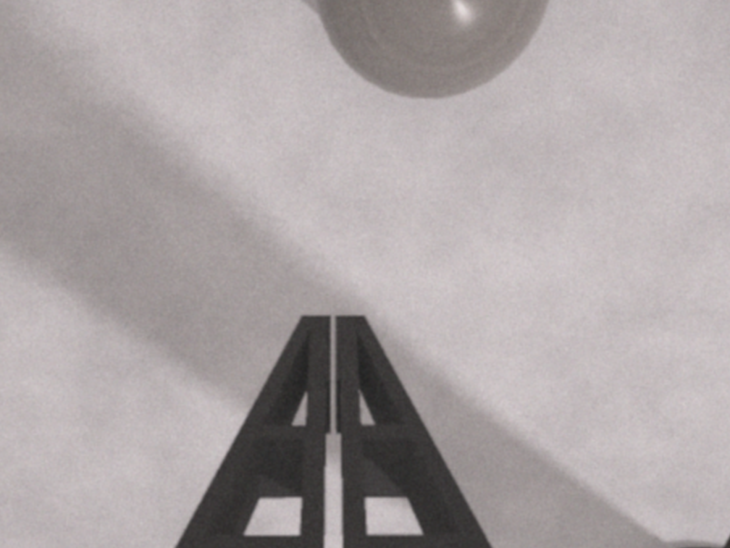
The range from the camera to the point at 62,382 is twenty-nine centimetres.
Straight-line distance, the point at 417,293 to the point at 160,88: thirteen centimetres.
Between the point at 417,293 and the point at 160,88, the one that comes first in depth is the point at 160,88.
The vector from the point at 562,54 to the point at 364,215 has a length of nine centimetres.
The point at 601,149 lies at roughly twenty-five centimetres from the camera.
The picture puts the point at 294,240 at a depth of twenty-six centimetres.
